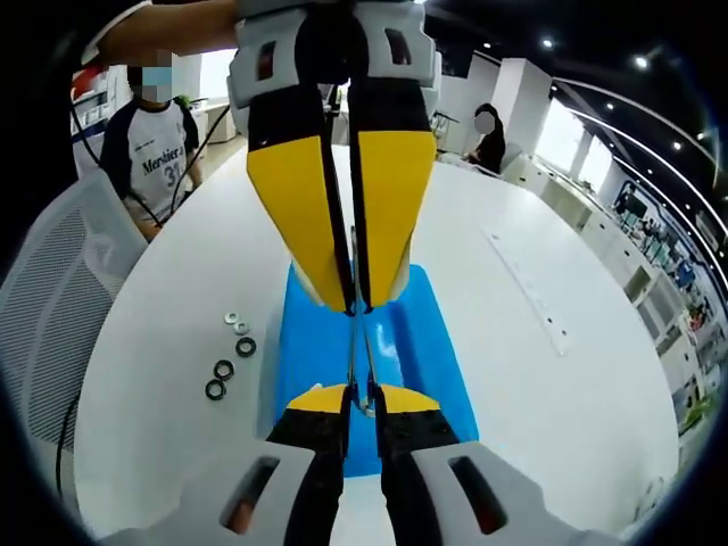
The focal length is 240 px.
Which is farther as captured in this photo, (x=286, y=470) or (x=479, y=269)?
(x=479, y=269)

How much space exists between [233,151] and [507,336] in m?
3.72

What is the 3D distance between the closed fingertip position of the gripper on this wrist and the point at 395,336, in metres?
0.10

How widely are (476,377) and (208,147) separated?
4.42m

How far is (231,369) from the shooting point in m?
0.17

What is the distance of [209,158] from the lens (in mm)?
2467

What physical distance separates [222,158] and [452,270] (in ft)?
10.97

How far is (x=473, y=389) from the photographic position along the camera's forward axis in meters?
0.20

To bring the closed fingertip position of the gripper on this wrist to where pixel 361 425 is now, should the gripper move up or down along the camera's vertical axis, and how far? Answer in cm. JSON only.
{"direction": "down", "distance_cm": 5.0}

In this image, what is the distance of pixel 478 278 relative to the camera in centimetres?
31.7

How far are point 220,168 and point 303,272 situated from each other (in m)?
0.59

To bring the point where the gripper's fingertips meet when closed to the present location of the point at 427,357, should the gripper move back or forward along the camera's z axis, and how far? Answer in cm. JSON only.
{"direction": "forward", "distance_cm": 6.1}

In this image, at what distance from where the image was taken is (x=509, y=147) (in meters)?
1.88

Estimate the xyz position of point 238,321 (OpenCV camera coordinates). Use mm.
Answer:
(-123, 42, 204)

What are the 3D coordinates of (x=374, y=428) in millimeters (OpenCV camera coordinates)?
(6, 115, 157)

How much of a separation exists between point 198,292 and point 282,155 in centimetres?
23.4

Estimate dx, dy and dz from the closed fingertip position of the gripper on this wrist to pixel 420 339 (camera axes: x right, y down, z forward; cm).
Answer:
(4.3, -0.7, 7.8)

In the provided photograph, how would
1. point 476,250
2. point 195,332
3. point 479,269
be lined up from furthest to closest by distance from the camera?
point 476,250
point 479,269
point 195,332

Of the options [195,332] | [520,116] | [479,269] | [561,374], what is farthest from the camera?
[520,116]

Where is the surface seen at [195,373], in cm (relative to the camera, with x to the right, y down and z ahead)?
(-14.7, 8.3, 15.5)

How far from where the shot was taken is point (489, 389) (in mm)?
195

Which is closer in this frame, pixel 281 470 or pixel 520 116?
pixel 281 470

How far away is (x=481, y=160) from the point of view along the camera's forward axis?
189.7cm

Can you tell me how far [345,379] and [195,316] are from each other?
161 mm

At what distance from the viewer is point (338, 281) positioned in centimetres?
6.1

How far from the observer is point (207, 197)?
0.36 meters

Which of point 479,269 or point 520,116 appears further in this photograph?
point 520,116
